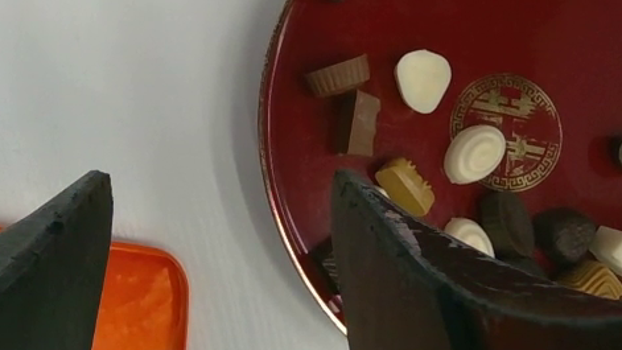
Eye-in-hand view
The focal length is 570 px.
Which side should I shove the round tan emblem from, right or left, so it slides out of the frame across the more distant side edge?

right

Drag the round tan emblem horizontally toward the nearest side edge of the frame. Which of its sides is at the back, left or right?

left

